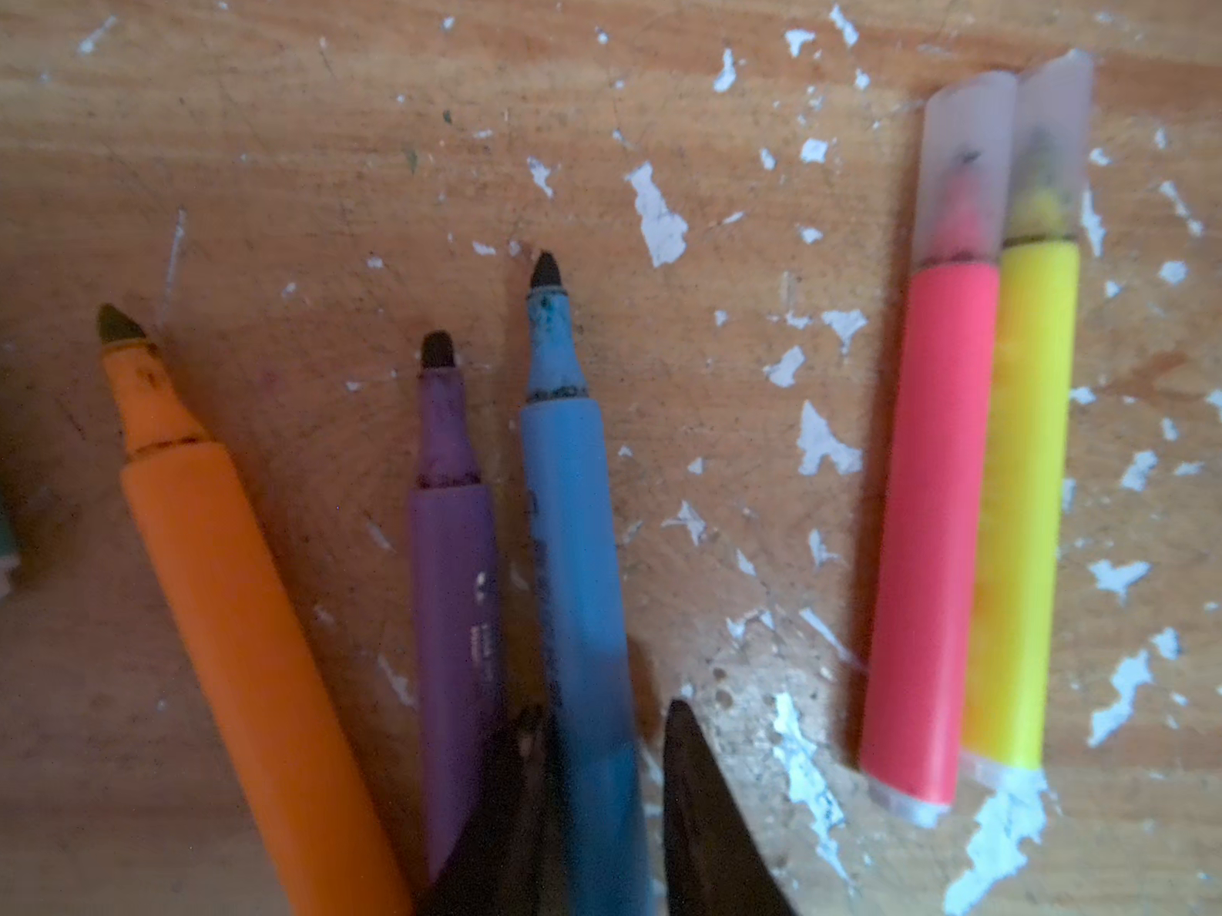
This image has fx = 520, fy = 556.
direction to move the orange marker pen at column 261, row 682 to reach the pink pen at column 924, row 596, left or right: right
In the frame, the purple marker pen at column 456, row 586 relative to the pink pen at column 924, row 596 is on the left.
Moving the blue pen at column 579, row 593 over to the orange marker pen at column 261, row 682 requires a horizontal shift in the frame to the left.
